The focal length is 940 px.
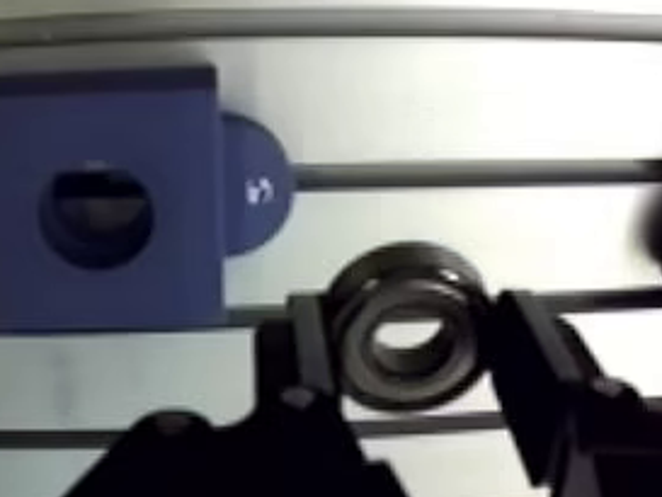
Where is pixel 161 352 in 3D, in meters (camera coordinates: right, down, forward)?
(-0.058, 0.036, 0.317)

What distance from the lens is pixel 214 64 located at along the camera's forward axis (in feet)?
0.906

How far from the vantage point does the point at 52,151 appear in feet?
0.840

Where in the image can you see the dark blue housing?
(158, 136)

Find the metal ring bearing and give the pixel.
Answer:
(411, 275)

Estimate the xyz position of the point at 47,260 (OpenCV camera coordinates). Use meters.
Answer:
(-0.084, 0.004, 0.269)

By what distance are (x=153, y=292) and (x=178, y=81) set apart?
0.064 metres

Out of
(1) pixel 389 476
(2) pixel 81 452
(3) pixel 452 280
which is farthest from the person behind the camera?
(2) pixel 81 452

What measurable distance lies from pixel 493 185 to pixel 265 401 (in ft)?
0.615

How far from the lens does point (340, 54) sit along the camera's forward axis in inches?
11.03

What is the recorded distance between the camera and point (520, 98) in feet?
0.961

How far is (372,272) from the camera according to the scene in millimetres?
178

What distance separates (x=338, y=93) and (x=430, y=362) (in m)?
0.126

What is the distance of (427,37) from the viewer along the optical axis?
28.1cm

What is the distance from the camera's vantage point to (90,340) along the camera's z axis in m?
0.312

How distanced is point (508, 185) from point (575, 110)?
0.034 m

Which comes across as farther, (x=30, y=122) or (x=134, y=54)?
(x=134, y=54)

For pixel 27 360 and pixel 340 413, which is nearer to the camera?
pixel 340 413

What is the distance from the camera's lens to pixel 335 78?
283 millimetres
